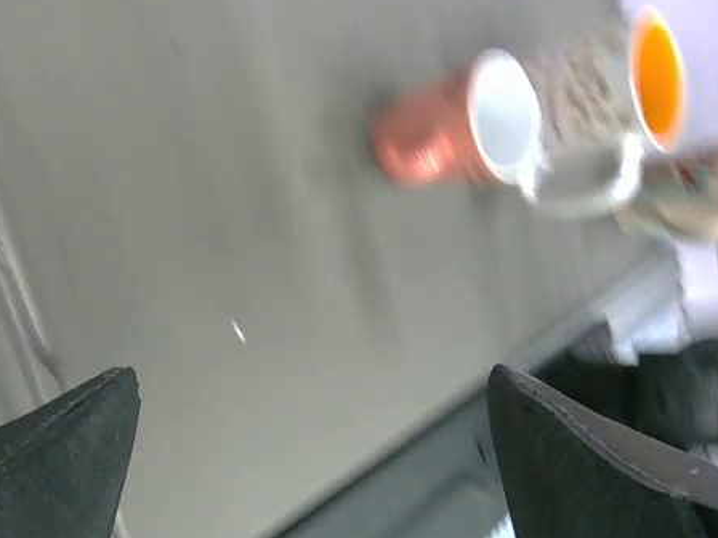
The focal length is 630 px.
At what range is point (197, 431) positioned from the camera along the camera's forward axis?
31.7 centimetres

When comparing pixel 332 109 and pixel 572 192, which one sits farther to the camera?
pixel 572 192

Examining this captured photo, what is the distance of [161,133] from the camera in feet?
1.011

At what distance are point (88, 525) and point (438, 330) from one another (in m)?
0.367

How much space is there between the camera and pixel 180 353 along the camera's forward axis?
1.023ft

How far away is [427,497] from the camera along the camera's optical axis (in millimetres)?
443

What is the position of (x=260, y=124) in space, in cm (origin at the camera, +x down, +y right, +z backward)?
(-8.1, -5.6, -35.2)

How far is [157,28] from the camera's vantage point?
0.309m

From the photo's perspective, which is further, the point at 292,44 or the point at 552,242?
the point at 552,242

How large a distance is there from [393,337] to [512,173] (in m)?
0.132

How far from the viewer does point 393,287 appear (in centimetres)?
42.8

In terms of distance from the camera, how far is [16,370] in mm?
255

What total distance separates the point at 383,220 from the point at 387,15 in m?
0.138

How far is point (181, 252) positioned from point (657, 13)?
625 mm

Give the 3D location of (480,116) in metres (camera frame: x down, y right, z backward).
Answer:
(-0.087, 0.068, -0.369)

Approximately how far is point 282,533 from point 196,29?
284 millimetres

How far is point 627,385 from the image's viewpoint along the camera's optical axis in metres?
0.514

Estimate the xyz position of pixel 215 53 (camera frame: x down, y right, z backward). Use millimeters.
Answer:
(-114, -77, -333)

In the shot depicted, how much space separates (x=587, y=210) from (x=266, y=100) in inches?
9.60

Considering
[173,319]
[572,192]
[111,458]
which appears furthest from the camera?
[572,192]

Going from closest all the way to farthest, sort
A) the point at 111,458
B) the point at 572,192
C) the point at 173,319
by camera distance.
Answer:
the point at 111,458
the point at 173,319
the point at 572,192

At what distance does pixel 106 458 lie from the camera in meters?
0.122

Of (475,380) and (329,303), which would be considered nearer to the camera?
(329,303)
